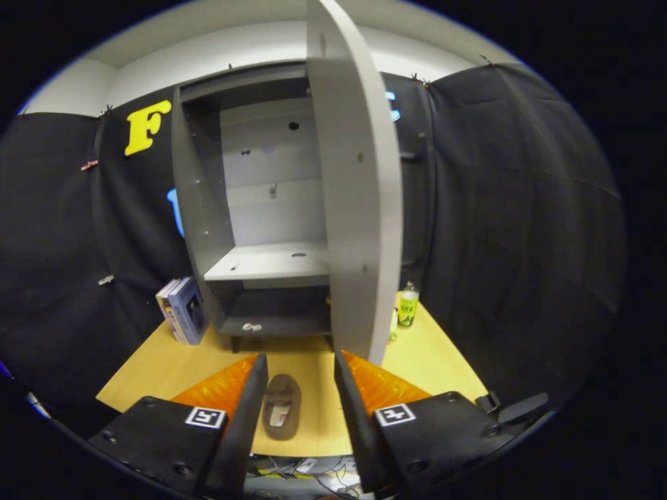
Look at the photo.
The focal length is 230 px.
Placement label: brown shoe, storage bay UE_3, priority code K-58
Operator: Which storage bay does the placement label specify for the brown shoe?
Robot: Storage bay UE_3
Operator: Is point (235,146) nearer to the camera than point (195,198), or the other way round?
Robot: Point (195,198).
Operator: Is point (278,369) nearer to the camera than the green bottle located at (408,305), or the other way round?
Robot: Point (278,369).
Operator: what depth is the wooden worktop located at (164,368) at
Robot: 47.5 cm.
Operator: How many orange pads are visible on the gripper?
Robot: There are two orange pads visible on the gripper.
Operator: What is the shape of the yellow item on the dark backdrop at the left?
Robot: It is shaped like the capital letter F.
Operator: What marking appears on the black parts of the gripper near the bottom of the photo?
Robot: They bear square black-and-white markers resembling printed codes.
